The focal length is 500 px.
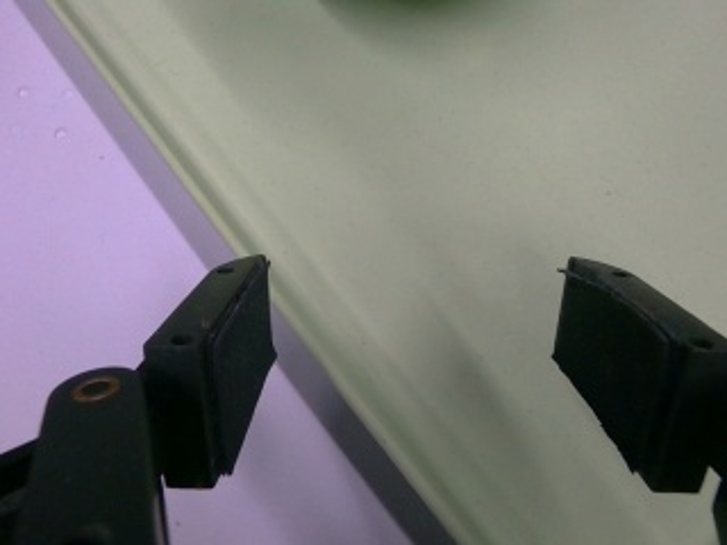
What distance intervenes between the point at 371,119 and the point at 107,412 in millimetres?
118

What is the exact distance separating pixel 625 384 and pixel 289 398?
3.18 inches

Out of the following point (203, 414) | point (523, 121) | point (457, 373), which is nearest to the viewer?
point (203, 414)

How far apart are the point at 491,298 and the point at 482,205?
2.8cm

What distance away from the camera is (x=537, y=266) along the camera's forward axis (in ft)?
0.46

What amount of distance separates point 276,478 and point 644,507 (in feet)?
0.30

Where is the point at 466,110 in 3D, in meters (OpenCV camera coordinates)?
(0.033, -0.051, 0.155)

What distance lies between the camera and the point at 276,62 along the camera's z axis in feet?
0.53

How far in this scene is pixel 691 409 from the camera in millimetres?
68

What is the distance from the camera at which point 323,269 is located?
0.14 meters

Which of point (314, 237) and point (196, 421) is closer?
point (196, 421)

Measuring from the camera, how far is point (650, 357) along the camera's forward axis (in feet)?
0.24

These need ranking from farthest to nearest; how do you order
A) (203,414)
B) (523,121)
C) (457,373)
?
(523,121) > (457,373) > (203,414)

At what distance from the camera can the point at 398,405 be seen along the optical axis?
0.13 metres

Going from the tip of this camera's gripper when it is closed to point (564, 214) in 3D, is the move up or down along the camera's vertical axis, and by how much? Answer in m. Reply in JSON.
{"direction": "up", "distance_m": 0.023}

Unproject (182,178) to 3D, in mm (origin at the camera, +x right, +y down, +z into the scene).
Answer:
(-52, -27, 143)

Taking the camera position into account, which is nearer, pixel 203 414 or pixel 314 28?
pixel 203 414

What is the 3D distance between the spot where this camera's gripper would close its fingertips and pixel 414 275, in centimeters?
2.6

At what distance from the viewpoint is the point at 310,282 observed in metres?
0.14

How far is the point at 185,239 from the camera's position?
0.470 ft

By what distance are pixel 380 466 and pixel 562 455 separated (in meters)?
0.05

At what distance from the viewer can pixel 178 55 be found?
16.3 cm

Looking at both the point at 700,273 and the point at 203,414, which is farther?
the point at 700,273

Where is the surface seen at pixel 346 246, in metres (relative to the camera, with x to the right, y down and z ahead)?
(-0.005, -0.007, 0.140)

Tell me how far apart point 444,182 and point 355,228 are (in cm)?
3.0

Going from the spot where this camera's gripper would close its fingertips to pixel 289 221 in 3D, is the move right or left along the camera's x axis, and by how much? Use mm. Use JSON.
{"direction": "left", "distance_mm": 32}

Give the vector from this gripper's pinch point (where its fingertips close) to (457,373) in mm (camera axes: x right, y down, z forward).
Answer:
(14, 20, 17)
